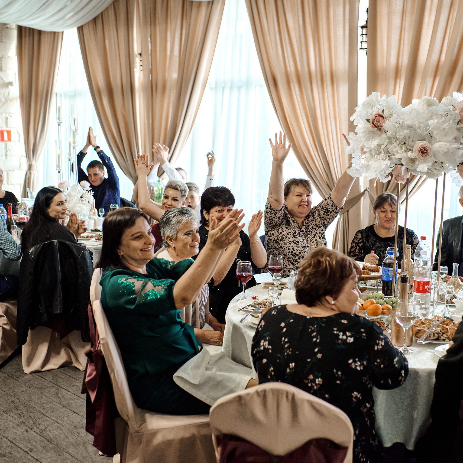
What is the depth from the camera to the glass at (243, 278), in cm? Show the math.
Opposite edges: (244, 260), (244, 298)
Physical size across the view ≈ 19.8 cm
Apparent size = 298 - 260 = 38 px
Focal length ≈ 670 px
Distance from the camera = focal length * physical size / apparent size = 670 * 19.8 / 38 = 349.1 cm
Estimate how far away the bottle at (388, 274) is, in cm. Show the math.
Opposite edges: (388, 247), (387, 296)
Physical size across the view ≈ 24.4 cm
Apparent size = sqrt((388 - 387)^2 + (296 - 247)^2) = 49 px
Distance from the camera = focal length * physical size / apparent size = 670 * 24.4 / 49 = 333.6 cm
